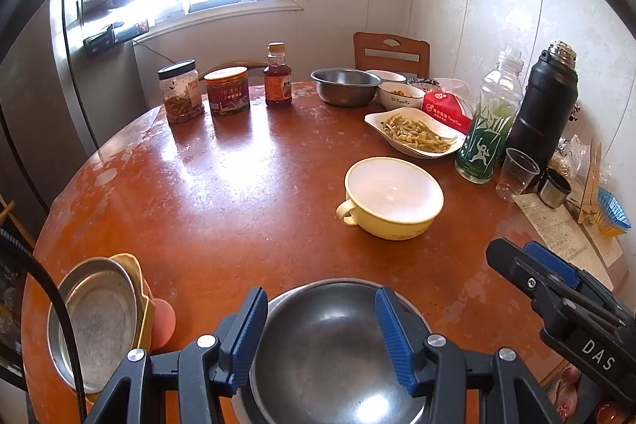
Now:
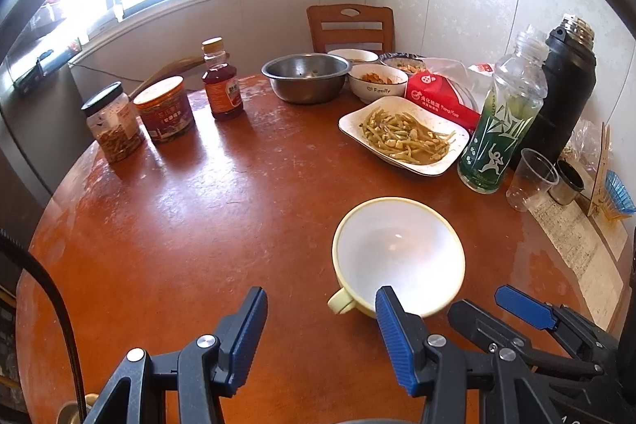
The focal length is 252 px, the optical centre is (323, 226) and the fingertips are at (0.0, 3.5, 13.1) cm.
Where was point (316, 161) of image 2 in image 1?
[343, 141]
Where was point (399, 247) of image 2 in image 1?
[394, 199]
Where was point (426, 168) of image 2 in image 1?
[426, 153]
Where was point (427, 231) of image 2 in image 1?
[417, 186]
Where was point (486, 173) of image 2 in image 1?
[475, 163]
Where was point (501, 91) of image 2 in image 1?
[485, 95]
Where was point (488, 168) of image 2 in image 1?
[477, 158]
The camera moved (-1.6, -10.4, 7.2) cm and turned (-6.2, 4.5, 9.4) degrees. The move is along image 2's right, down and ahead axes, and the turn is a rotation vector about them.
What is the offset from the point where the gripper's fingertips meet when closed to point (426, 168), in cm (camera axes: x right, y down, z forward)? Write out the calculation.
In image 1: (426, 153)
Lens distortion: too large to triangulate
Depth by eye: about 27.5 cm
Right of the camera: about 12.1 cm
Down from the camera: about -6.9 cm
Offset = (right, down, depth) - fingertips = (12.1, -6.9, 27.5) - (0.0, 3.5, 13.1) = (12.1, -10.4, 14.4) cm
Between the fingers? no
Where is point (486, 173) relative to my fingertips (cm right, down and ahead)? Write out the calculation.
In image 1: (475, 163)
Lens distortion: too large to triangulate
Depth by eye: about 26.5 cm
Right of the camera: about 20.6 cm
Down from the camera: about -6.7 cm
Offset = (right, down, depth) - fingertips = (20.6, -6.7, 26.5) - (0.0, 3.5, 13.1) = (20.6, -10.2, 13.4) cm
Between the fingers? no
